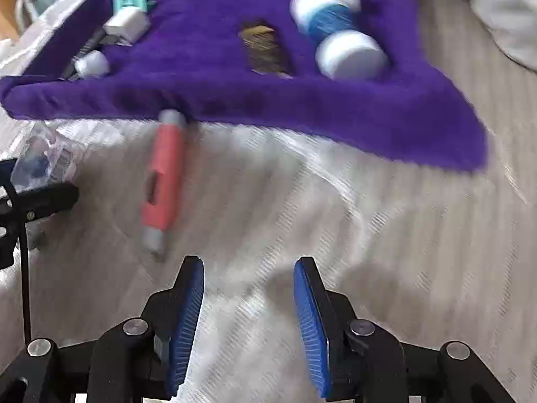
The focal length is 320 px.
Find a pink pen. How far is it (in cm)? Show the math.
Position in the image: (167, 156)
Edges: (148, 180), (180, 185)
Span in pixels = √((180 − 148)² + (185 − 180)²) = 32 px
True span ≈ 1.8 cm
Distance = focal length × true span / span in pixels = 320 × 1.8 / 32 = 18.0 cm
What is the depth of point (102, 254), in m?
0.173
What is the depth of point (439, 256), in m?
0.134
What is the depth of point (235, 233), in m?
0.164
